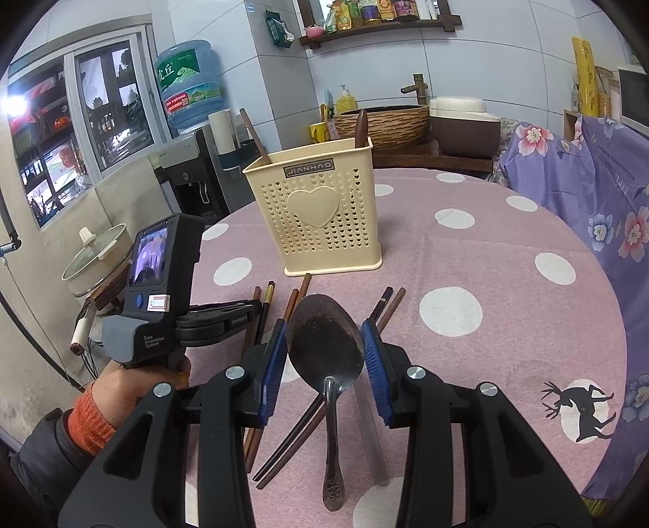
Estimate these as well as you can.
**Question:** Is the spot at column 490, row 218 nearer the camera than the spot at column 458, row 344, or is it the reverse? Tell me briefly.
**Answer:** The spot at column 458, row 344 is the nearer one.

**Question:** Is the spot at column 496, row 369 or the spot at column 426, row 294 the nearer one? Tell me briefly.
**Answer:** The spot at column 496, row 369 is in front.

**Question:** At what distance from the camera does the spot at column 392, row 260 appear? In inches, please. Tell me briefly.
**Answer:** 13 inches or so.

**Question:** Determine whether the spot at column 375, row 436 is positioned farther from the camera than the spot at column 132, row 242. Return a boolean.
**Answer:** False

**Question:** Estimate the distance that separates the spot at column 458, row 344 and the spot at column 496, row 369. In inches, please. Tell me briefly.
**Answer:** I'd say 2 inches.

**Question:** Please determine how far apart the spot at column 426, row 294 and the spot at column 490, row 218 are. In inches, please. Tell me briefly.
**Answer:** ~9 inches

